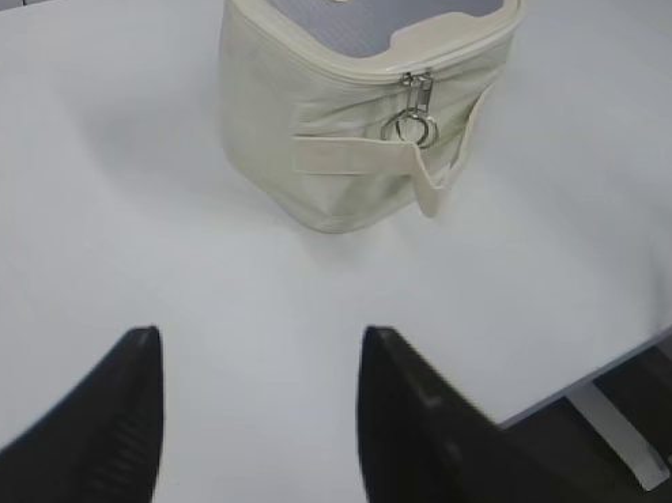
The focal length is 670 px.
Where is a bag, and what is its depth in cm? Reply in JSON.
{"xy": [367, 37], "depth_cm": 40.4}
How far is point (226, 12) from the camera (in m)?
0.434
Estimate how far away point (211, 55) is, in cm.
63.5
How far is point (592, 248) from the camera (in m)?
0.469
